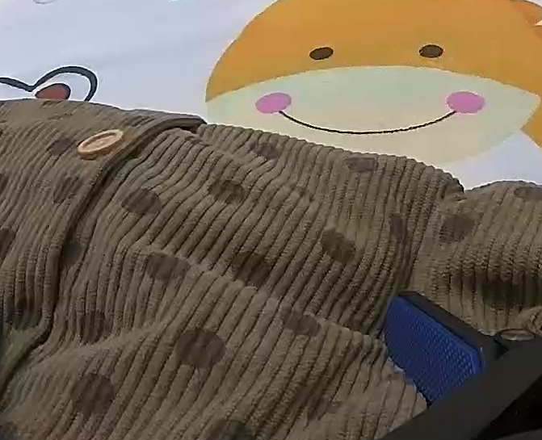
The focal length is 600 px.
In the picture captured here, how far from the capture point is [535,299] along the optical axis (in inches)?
4.90

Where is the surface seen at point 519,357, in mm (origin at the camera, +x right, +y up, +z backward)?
(38, -21, -85)

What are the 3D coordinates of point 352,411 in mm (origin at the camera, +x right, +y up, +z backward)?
(16, -36, -111)

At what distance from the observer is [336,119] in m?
0.273

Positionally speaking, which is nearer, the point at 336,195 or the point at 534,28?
the point at 336,195

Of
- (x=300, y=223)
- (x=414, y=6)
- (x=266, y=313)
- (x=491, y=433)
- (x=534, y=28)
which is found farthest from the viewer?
(x=414, y=6)

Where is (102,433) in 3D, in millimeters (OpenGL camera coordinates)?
(-32, -43, -112)

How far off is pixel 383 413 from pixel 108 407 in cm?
5.3

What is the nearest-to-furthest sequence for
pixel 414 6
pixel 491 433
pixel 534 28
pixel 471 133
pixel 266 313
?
pixel 491 433, pixel 266 313, pixel 471 133, pixel 534 28, pixel 414 6

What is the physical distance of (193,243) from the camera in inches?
5.35

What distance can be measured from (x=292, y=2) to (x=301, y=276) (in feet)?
0.966

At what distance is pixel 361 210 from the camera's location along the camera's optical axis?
0.497 feet

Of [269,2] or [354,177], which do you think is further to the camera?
[269,2]

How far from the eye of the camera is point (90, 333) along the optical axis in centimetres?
12.7

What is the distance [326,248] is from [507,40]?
0.218 m

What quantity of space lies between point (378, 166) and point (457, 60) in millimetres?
162

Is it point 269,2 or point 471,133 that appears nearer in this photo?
point 471,133

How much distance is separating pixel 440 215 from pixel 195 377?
72mm

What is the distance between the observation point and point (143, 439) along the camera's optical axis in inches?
4.36

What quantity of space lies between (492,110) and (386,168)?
0.397ft

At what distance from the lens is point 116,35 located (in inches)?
15.80

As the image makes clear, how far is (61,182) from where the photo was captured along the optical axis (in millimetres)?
150

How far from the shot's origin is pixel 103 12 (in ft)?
1.453
